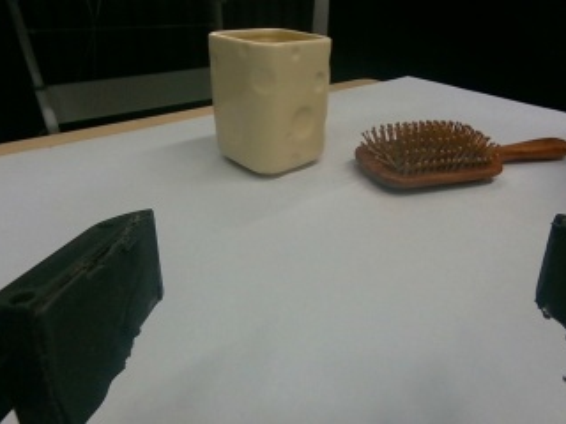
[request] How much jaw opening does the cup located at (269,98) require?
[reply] 9.9 cm.
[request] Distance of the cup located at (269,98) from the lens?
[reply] 29.8 cm.
